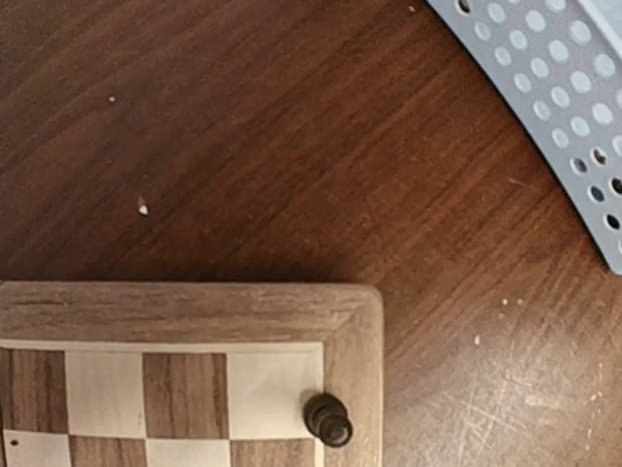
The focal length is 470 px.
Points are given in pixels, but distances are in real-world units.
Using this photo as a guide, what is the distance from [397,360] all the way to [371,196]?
6.9 cm

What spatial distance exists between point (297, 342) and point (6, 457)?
12.1cm

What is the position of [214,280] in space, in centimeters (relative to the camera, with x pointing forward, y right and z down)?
(18.1, -3.8, 1.8)

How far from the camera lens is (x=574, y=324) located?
0.646 ft

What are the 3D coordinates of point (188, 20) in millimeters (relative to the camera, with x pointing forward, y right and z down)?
(200, -57, -101)

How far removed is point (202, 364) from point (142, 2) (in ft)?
0.558

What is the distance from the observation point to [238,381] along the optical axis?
152 millimetres

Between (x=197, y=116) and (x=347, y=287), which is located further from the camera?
(x=197, y=116)

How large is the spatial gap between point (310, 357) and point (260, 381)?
0.019 meters

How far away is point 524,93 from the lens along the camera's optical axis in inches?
7.50

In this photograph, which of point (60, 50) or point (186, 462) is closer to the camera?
point (186, 462)

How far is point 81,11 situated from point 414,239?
0.193m

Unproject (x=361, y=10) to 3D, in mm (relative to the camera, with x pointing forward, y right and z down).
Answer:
(211, 24, -109)

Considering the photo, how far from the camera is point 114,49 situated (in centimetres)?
19.4

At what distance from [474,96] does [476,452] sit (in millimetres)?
165

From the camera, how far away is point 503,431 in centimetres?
18.4

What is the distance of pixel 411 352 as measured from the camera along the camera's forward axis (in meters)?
0.186

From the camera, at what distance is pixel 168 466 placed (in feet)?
0.472

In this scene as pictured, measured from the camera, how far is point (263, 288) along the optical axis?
0.159 metres

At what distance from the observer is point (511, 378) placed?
18.9cm

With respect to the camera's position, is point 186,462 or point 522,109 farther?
point 522,109
